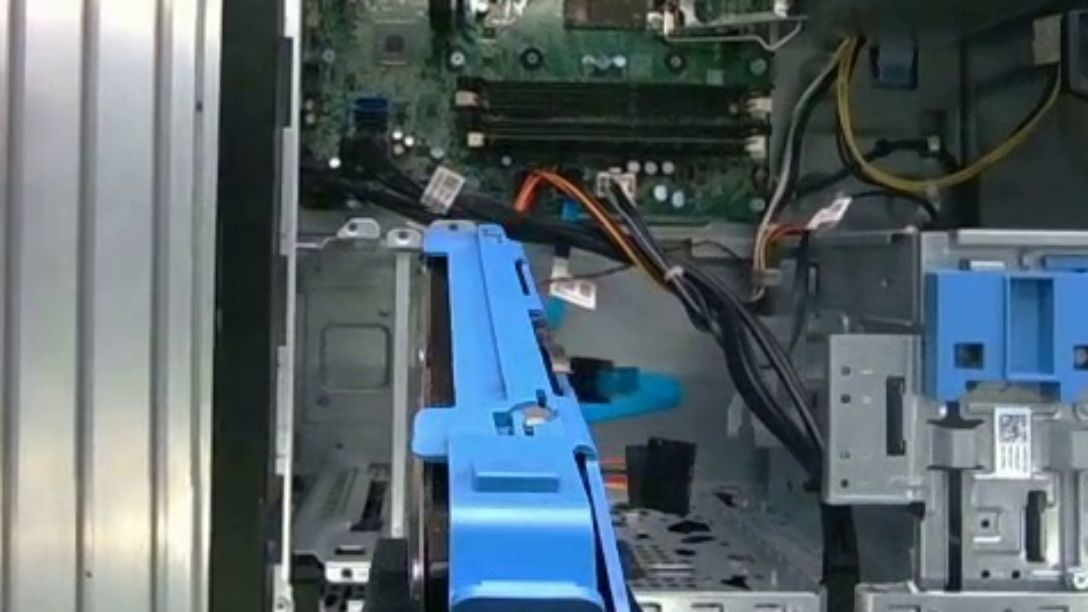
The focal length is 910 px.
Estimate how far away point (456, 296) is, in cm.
19.2
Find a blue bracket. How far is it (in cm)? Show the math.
Position in the image: (1066, 328)
Edge pixels: (1044, 271), (1044, 393)
Span in the image = 393 - 271 = 122 px
Physical span ~ 4.3 cm
Distance from the camera = focal length * physical span / span in the image = 910 * 4.3 / 122 = 32.1 cm
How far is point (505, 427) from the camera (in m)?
0.140
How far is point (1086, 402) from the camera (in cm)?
32.2
